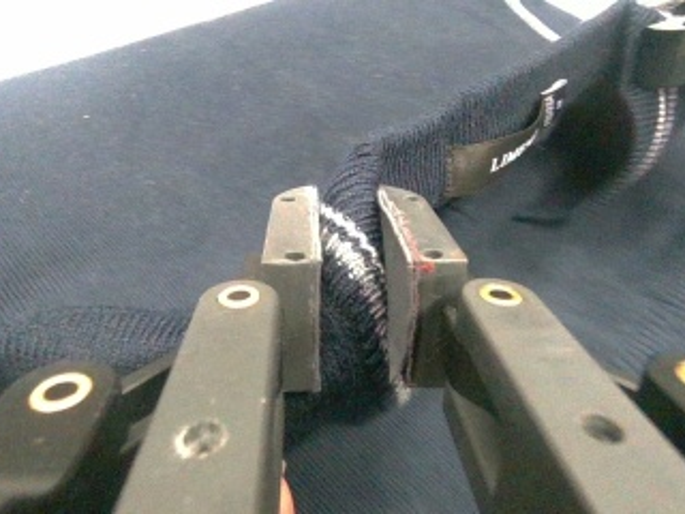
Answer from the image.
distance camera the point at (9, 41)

24.2 cm

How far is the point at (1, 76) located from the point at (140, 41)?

7.1 cm

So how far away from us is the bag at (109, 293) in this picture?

not in the image

